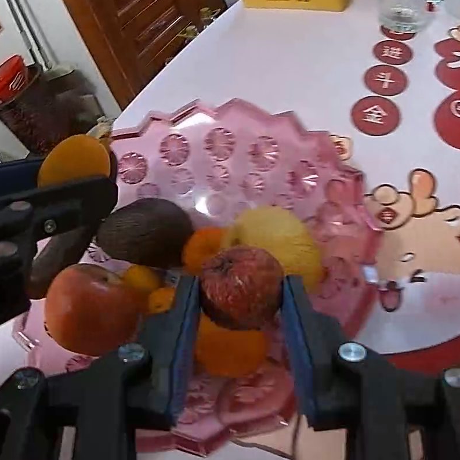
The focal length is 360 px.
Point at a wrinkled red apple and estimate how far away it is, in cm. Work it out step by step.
Pixel: (243, 278)
Edges: (242, 246), (242, 329)
Apparent span = 329 - 246 = 83 px
Physical span ≈ 2.8 cm
Depth = focal length · physical span / apparent span = 360 · 2.8 / 83 = 12.1 cm
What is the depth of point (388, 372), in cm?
6.5
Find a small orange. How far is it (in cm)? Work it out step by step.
Pixel: (204, 244)
Edges: (184, 268), (217, 228)
Apparent span = √((217 - 184)² + (268 - 228)²) = 52 px
Physical span ≈ 3.9 cm
Depth = focal length · physical span / apparent span = 360 · 3.9 / 52 = 27.0 cm
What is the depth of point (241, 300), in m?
0.11
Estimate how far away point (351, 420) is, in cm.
6.1
